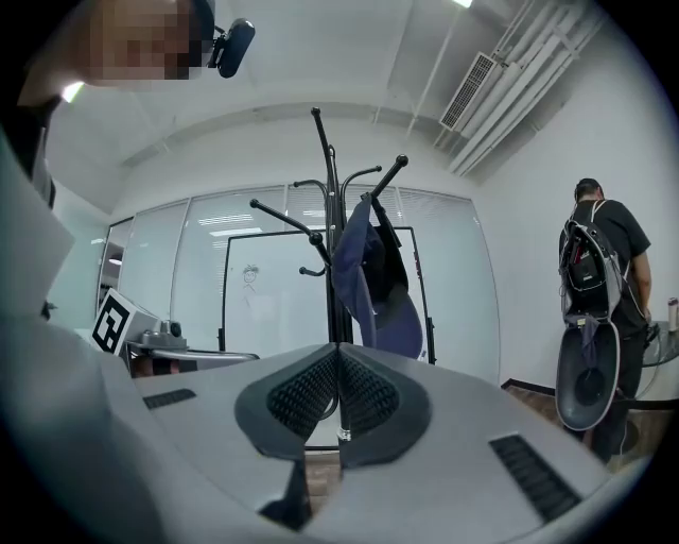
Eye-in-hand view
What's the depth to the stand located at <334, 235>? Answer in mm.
approximately 343 millimeters
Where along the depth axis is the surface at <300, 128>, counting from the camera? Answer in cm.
approximately 162 centimeters
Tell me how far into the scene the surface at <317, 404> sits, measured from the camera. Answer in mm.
approximately 78 millimeters
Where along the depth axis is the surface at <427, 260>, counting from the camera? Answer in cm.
approximately 135 centimeters
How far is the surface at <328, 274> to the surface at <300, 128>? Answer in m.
approximately 2.26 meters
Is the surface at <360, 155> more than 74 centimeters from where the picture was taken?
yep
